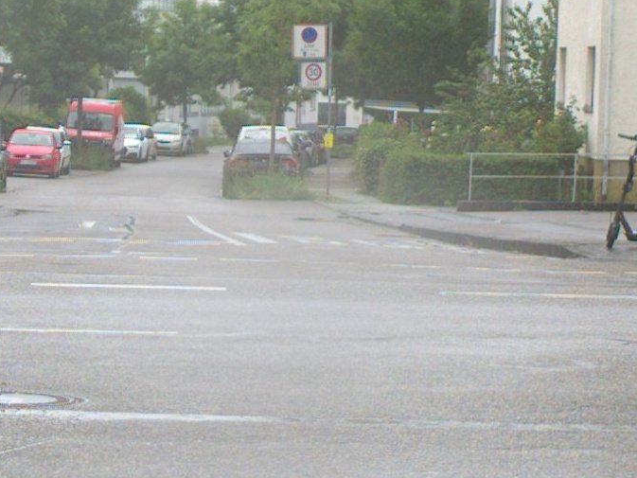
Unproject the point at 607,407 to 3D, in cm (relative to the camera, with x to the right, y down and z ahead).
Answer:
(153, 89, 1728)

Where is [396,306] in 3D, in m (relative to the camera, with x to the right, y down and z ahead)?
(0.54, 0.46, 22.54)

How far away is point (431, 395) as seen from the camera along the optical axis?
17.3m

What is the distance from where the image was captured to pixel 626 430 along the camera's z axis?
16.3 metres

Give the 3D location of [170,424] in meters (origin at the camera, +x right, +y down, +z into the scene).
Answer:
(-0.74, 0.92, 16.17)

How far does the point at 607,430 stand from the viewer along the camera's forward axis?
1644cm

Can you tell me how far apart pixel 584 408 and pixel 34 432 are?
10.3ft

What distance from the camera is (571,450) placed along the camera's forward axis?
15376 mm

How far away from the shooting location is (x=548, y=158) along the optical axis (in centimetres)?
7086

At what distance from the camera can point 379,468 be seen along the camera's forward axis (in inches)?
568

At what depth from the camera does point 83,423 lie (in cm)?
1595

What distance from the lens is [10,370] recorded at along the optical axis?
59.2ft

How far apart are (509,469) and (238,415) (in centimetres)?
242

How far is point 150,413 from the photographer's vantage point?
54.0ft
